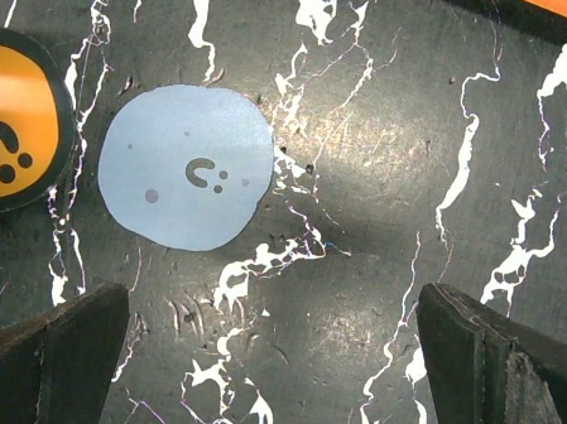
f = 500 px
Q: The grey-blue coaster located at <187, 152> wider than 3.5 cm?
A: yep
Q: To get the grey-blue coaster located at <187, 152> to the horizontal middle of the wrist-camera image, which way does it need to be moved sideways?
A: right
